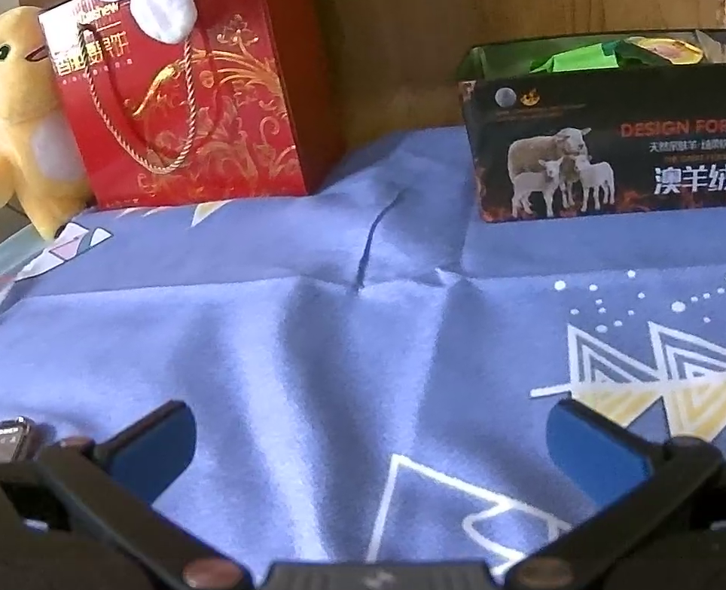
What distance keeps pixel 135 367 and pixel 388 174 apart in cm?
21.5

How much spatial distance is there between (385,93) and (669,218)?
0.29m

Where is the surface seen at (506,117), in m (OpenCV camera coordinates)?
(0.075, -0.093, 0.277)

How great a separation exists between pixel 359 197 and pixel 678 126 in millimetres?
202

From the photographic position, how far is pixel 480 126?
0.28 meters

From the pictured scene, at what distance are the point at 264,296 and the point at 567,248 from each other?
15.9cm

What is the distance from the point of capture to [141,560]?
63 millimetres

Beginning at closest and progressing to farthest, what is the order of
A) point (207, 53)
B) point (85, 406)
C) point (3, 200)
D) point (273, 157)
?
point (85, 406)
point (207, 53)
point (273, 157)
point (3, 200)

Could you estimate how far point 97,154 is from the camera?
1.410ft

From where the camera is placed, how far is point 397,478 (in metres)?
0.19

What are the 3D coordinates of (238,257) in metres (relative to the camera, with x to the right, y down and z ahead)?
(-0.077, -0.023, 0.339)

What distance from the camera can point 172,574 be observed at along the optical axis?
61mm

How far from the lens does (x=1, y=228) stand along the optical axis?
1.960ft

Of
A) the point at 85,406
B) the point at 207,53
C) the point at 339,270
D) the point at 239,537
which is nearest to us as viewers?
the point at 239,537

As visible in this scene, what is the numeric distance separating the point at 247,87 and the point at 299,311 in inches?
7.40

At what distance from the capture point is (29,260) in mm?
421

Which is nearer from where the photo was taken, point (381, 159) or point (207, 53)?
point (207, 53)

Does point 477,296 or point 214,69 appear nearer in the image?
point 477,296

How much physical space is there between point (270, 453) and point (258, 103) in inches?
10.21

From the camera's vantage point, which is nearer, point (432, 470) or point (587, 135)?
point (432, 470)

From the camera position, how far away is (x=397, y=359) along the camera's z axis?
235mm

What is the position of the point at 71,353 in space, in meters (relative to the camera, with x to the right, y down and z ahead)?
(-0.173, 0.036, 0.299)

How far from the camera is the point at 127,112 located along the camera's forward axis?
402 mm
